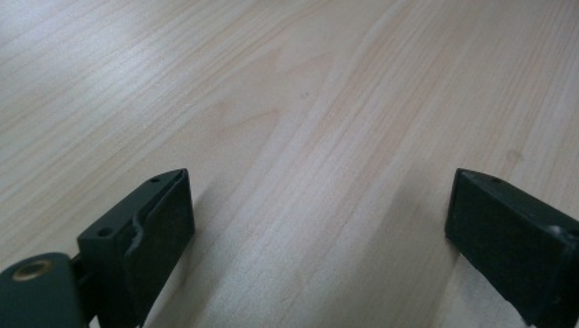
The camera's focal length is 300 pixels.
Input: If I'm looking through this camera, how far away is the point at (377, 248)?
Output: About 10 centimeters.
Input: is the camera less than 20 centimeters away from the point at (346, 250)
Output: Yes
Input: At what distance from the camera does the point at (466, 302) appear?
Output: About 9 centimeters.
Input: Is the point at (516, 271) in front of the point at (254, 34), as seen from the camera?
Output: Yes
